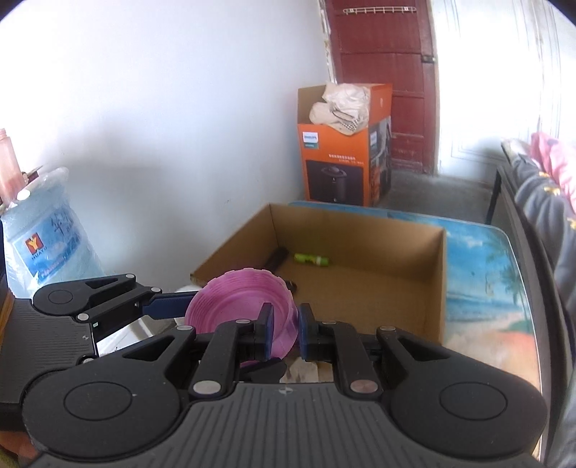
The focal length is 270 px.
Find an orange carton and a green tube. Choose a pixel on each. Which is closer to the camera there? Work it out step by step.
Orange carton: pixel (338, 169), depth ≈ 137.6 cm
Green tube: pixel (311, 259), depth ≈ 47.4 cm
Comparison: 47.4 < 137.6
Answer: green tube
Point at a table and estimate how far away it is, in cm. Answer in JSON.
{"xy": [482, 259], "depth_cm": 41.8}
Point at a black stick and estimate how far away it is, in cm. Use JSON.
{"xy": [275, 259], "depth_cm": 48.3}
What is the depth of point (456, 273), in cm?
40.6
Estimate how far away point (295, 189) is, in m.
1.640
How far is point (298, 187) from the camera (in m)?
1.655
